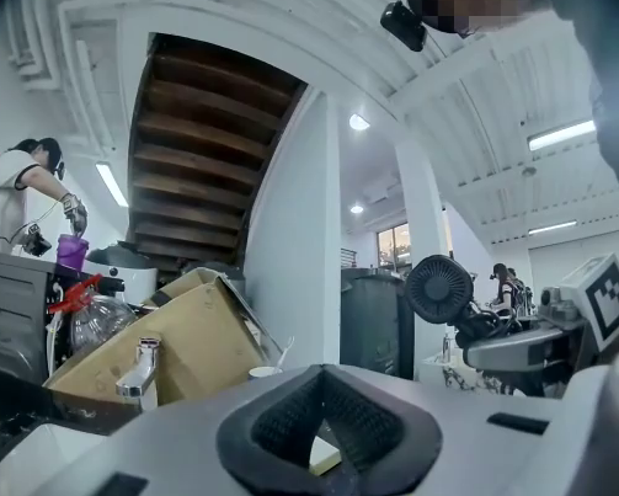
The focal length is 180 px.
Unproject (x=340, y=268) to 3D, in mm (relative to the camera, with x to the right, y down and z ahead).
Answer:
(148, 100, 880)

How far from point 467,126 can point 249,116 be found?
7.158 ft

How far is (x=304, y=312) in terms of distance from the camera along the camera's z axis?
912 mm

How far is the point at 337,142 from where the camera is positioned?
1130 mm

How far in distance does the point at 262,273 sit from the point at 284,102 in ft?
4.888

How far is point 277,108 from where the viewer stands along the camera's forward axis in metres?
1.431

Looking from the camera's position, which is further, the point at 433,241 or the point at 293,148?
the point at 293,148

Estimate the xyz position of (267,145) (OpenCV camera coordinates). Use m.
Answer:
(-0.397, -0.973, 1.658)

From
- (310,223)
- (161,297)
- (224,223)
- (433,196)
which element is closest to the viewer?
(161,297)

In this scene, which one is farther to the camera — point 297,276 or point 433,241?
point 433,241

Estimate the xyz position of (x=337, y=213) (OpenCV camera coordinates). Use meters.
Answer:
(0.147, -0.182, 0.964)

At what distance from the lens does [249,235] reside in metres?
2.376

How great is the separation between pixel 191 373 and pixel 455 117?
2.634 meters

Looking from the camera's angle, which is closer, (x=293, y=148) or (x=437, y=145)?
(x=293, y=148)

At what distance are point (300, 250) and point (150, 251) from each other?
2.014 meters

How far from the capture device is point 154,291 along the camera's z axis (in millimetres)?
1139

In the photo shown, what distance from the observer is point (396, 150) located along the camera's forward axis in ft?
5.436

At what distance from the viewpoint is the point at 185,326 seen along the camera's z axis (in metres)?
0.314

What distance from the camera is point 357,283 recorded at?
1015mm

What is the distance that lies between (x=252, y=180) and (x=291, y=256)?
1032mm

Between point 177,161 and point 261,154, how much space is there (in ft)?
2.499

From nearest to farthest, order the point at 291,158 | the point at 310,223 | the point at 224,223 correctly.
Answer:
the point at 310,223 < the point at 291,158 < the point at 224,223

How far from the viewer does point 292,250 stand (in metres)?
1.171
